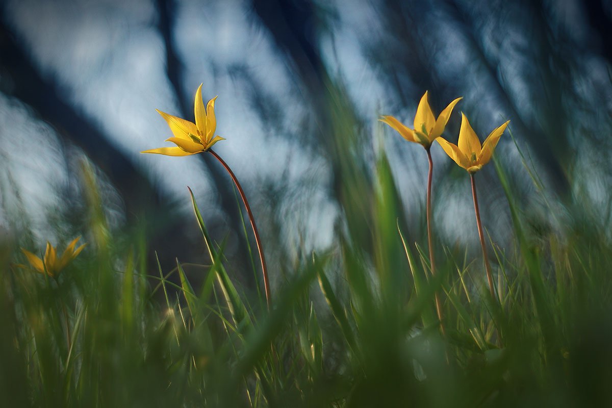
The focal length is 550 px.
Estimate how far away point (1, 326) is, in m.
0.236
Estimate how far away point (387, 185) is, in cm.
26.4
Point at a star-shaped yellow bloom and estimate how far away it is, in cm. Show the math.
Pixel: (190, 130)
Endpoints: (166, 155), (216, 98)
Size in the image = √((216 − 166)² + (155 − 98)²) = 76 px
Physical size ≈ 6.2 cm
Distance from the camera = focal length × physical size / size in the image = 550 × 6.2 / 76 = 44.9 cm
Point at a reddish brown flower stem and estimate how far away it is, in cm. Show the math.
Pixel: (429, 236)
Endpoints: (425, 148), (443, 335)
Size in the image = √((443 − 425)² + (335 − 148)²) = 188 px
Physical size ≈ 12.7 cm
Distance from the camera = focal length × physical size / size in the image = 550 × 12.7 / 188 = 37.2 cm
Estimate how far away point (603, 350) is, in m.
0.203
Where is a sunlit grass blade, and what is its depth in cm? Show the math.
Pixel: (223, 276)
Endpoints: (187, 187), (245, 329)
Size in the image = √((245 − 187)² + (329 − 187)²) = 153 px
Physical size ≈ 10.3 cm
Distance from the camera = focal length × physical size / size in the image = 550 × 10.3 / 153 = 37.0 cm
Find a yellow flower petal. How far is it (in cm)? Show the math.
Pixel: (169, 152)
Endpoints: (141, 152), (195, 153)
Size in the image = √((195 − 141)² + (153 − 152)²) = 54 px
Physical size ≈ 4.4 cm
Distance from the camera = focal length × physical size / size in the image = 550 × 4.4 / 54 = 44.8 cm
